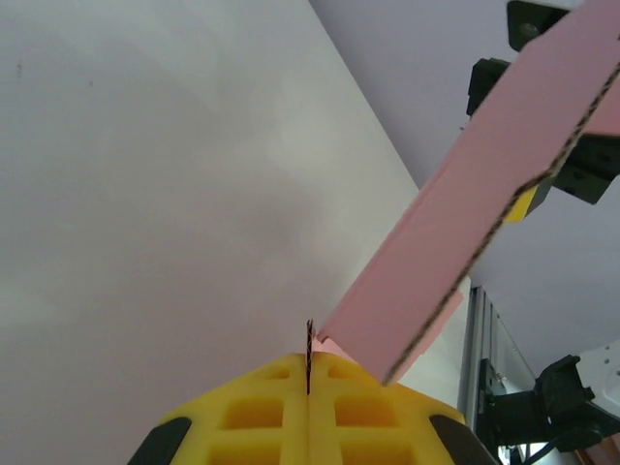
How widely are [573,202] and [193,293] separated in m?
0.672

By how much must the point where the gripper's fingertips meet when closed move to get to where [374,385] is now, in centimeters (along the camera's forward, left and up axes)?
(-2.0, -1.1, 0.5)

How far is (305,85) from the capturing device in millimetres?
508

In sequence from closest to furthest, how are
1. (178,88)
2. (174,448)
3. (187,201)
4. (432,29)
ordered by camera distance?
(174,448)
(187,201)
(178,88)
(432,29)

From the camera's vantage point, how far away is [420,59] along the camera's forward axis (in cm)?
65.0

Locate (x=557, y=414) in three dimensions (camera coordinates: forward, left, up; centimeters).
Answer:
(42.6, -28.5, -20.6)

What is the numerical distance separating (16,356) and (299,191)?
274mm

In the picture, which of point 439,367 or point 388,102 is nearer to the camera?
point 439,367

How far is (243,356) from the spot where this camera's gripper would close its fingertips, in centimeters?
17.3

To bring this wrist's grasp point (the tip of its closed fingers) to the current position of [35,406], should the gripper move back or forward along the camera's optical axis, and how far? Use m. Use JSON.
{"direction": "forward", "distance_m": 0.068}

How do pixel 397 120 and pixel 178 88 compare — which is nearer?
pixel 178 88

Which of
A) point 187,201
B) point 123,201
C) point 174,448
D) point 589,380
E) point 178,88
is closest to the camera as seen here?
point 174,448

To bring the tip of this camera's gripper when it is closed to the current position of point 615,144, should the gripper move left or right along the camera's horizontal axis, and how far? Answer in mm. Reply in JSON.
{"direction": "right", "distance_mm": 166}

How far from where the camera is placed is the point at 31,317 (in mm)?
173

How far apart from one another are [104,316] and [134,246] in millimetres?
46

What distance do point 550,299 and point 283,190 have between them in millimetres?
636

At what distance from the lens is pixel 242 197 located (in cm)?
31.9

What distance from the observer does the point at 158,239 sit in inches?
9.47

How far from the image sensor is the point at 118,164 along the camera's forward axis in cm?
24.1

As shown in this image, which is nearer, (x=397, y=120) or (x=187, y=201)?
(x=187, y=201)

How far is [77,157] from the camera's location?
0.728 ft

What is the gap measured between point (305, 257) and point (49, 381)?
0.722ft

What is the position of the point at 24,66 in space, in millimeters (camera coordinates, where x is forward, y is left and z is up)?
(220, 164, 97)

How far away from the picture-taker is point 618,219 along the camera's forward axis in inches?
24.62

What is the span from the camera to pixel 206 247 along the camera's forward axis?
268 mm

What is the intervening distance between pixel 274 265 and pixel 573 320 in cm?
69.5

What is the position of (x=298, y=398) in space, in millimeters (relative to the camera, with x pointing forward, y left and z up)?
(69, 1, -30)
